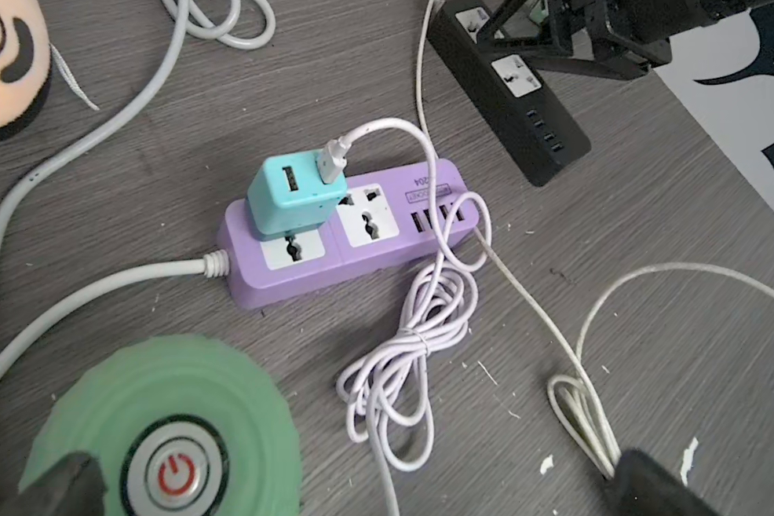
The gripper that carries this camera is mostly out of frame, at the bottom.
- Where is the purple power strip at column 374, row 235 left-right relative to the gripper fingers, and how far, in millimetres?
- Roughly 18 millimetres to the right for the purple power strip at column 374, row 235.
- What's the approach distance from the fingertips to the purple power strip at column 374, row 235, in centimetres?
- Roughly 20.0 centimetres ahead of the tips.
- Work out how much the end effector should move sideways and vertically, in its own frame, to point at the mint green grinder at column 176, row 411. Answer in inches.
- To line the gripper up with the mint green grinder at column 176, row 411 in its own frame, it should move 1.9 inches to the left and 1.4 inches down.
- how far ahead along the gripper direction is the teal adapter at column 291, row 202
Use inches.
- About 6.0 inches along the axis.
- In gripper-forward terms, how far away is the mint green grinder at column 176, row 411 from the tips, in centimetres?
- Approximately 4.7 centimetres.
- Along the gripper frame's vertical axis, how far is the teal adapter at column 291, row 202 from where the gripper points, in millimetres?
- The up/down move of the end effector in its own frame that lines it up with the teal adapter at column 291, row 202 is 29 millimetres down.
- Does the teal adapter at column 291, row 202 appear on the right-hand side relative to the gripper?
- no
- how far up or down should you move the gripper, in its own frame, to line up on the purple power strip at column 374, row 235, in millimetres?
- The TCP, moving up or down in the gripper's frame to center on the purple power strip at column 374, row 235, needs to go 74 millimetres down.
